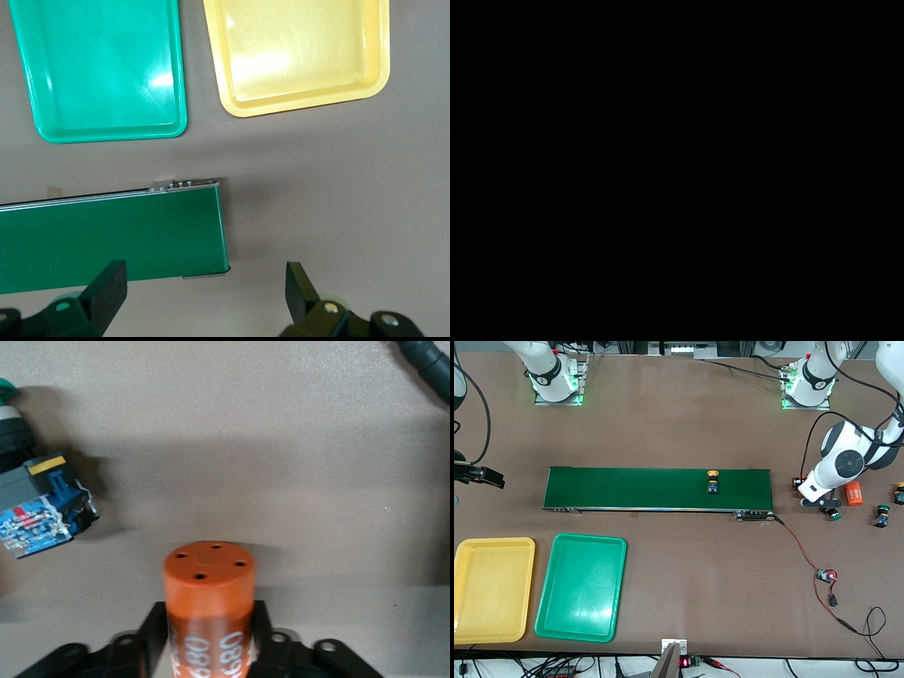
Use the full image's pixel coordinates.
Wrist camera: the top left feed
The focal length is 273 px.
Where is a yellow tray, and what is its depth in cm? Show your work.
Location: (302, 49)
Edges: (213, 58), (389, 58)
Span in the image = 389 - 213 = 176 px
True span ≈ 27.2 cm
Depth = focal length * true span / span in the image = 273 * 27.2 / 176 = 42.2 cm
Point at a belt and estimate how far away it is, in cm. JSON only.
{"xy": [113, 239], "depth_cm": 44.4}
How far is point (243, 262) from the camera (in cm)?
52.8
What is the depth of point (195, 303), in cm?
55.3
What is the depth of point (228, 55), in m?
0.436
